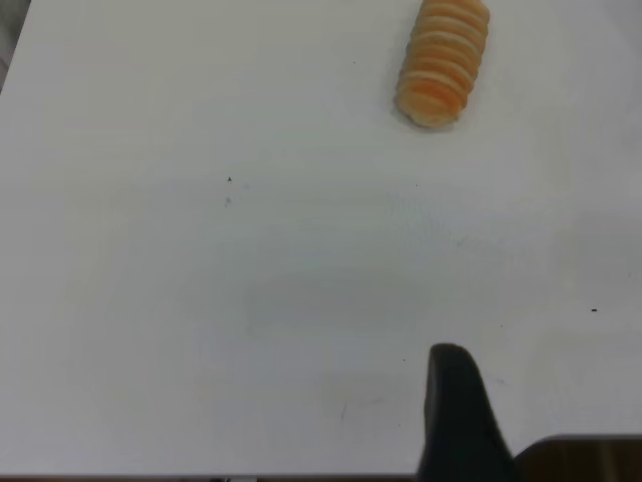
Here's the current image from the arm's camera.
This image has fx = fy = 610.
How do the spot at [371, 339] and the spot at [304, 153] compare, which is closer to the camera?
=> The closer one is the spot at [371, 339].
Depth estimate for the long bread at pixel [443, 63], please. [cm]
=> It's about 50.8 centimeters away.
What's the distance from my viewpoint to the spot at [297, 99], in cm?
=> About 55.0 centimeters from the camera.
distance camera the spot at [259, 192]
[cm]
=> The depth is 50.6 centimeters.
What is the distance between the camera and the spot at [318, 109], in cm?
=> 54.4 centimeters or so.
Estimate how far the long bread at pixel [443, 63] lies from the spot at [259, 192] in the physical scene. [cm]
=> approx 18.5 centimeters
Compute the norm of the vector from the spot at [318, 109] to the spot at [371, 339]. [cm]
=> About 21.7 centimeters, straight-line.
